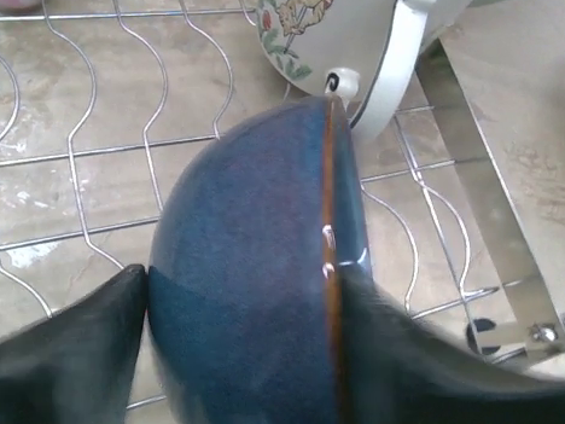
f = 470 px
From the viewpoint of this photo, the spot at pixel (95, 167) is 28 cm away.
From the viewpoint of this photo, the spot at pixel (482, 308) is 33 cm away.
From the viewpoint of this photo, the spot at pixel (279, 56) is 27 cm away.
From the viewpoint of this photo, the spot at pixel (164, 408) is 25 cm away.
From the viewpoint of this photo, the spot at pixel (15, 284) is 25 cm away.
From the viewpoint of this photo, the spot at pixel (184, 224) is 11 cm away.
